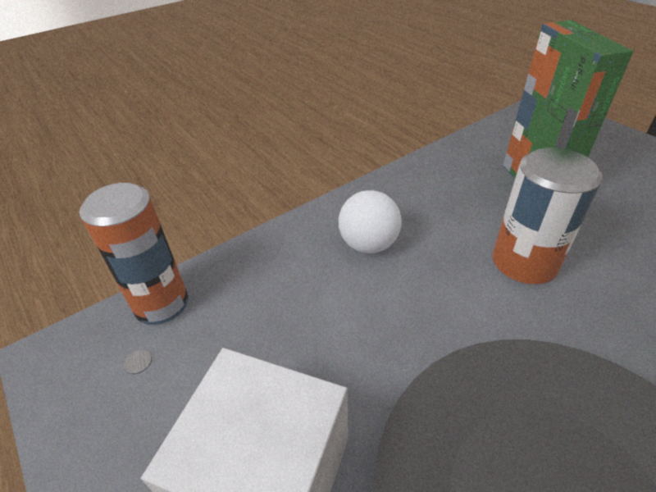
Please compute the straight-line distance between the point at (84,306) and the box at (567,91). I need it in inches. Format: JSON Answer: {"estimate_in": 64.5}
Report the depth value at the point at (210,475). I need it in inches. Format: JSON Answer: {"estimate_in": 9.9}
From where this photo was taken, how far away is the box at (567,91) (inches)? Format: JSON Answer: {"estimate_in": 18.0}
